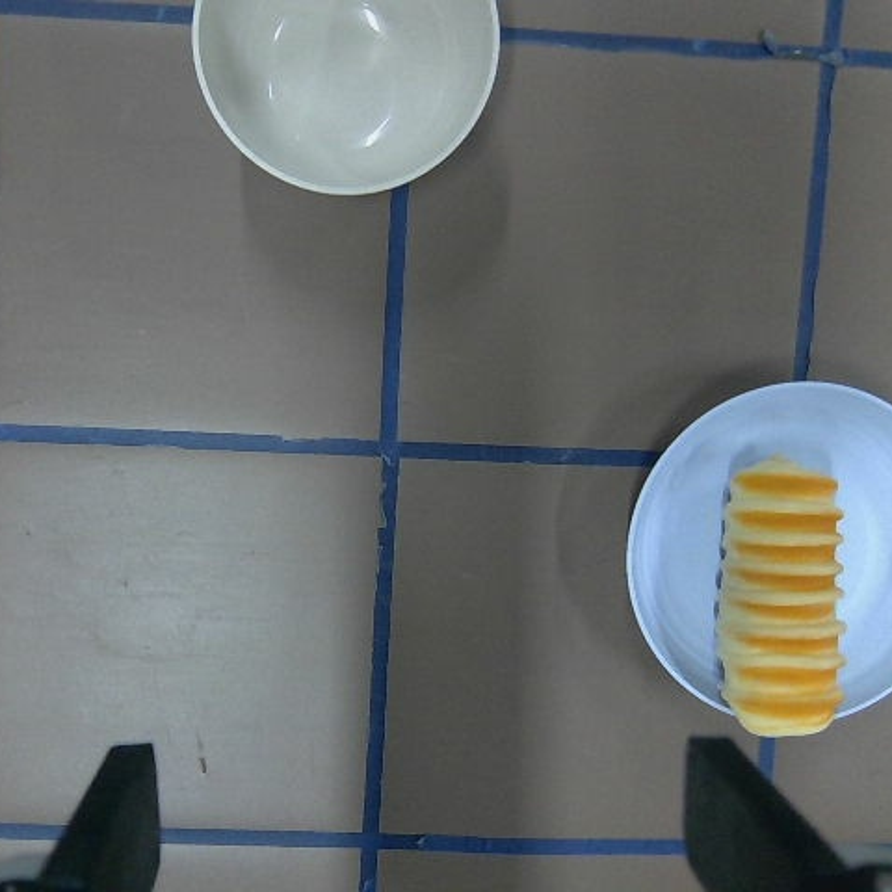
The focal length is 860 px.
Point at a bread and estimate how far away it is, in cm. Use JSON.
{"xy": [779, 630], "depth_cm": 46.8}
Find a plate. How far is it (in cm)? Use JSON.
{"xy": [840, 432], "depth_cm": 50.7}
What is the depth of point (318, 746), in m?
0.52
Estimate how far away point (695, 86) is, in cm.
49.9
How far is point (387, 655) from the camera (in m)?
0.52
